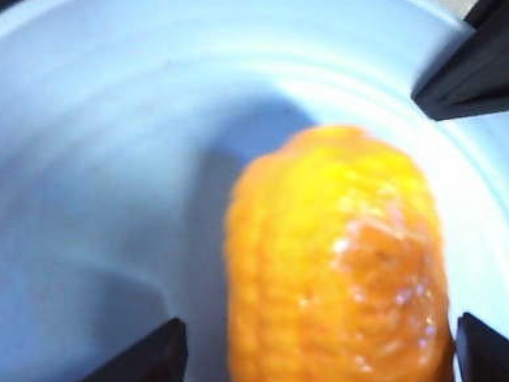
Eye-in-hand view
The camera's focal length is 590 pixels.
Prompt: How far away from the fingertips is the plate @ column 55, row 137? Measure in inches.
Response: 2.7 inches

Prompt: how far is the hand from the yellow-orange corn at the finger tips
Measure in inches.
Response: 0.7 inches

